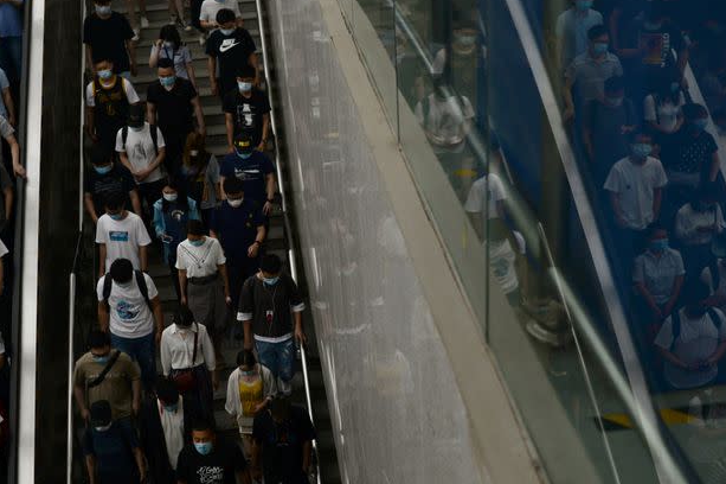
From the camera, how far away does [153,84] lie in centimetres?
1101

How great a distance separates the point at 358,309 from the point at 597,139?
13.1ft

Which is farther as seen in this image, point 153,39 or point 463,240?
point 153,39

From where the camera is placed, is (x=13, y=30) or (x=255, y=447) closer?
(x=255, y=447)

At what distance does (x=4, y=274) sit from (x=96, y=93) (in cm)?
196

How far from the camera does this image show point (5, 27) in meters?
11.7

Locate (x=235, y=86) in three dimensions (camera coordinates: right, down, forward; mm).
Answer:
(-1192, -1451, 11531)

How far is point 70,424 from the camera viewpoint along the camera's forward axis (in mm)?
9658

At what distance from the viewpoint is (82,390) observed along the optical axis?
8.73 m

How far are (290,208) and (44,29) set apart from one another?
285 cm

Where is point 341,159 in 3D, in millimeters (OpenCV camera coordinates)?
(-104, -399, 6019)

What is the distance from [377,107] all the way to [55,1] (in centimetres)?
812

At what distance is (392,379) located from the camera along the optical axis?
4554mm

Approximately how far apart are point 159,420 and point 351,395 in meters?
2.35

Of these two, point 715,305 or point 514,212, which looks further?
point 514,212

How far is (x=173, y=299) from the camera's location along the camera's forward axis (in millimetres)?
10711

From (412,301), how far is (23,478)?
5.90m

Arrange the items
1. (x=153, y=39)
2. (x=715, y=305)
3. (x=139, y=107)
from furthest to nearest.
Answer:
(x=153, y=39), (x=139, y=107), (x=715, y=305)

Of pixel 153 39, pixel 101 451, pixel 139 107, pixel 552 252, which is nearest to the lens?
pixel 552 252

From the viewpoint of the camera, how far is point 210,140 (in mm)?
11994

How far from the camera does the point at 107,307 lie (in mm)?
9310

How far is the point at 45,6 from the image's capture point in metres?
11.7

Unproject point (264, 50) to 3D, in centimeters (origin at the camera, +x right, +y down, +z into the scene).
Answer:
(-102, -198, 1280)
